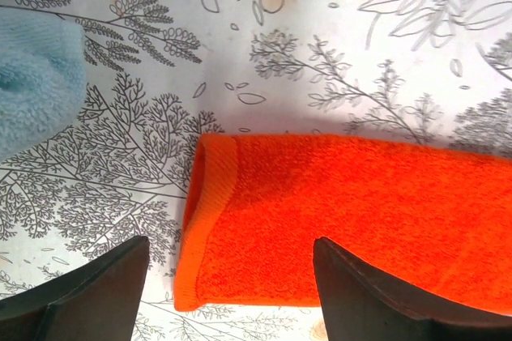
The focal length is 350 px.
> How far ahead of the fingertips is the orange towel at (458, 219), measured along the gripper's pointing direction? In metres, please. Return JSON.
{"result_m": 0.027}
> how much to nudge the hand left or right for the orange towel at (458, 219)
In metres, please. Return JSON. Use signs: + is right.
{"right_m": 0.118}
